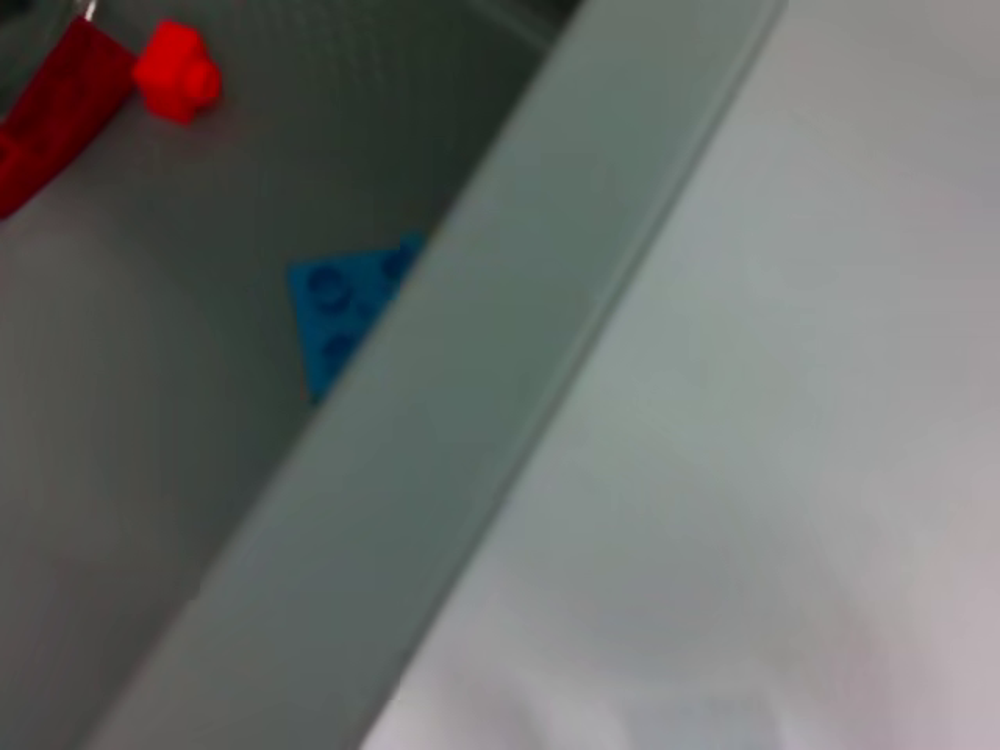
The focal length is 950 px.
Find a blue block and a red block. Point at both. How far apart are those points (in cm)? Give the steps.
Blue block: at (341, 292), depth ~ 20.5 cm
Red block: at (178, 78), depth ~ 21.7 cm
Difference in the image plane ~ 6.2 cm
Depth difference = 21.7 - 20.5 = 1.2 cm
Distance = sqrt(difference in the image plane**2 + depth difference**2) = sqrt(6.2**2 + 1.2**2) = 6.3 cm
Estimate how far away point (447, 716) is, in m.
0.191
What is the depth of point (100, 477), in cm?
20.1
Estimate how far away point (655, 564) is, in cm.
20.1
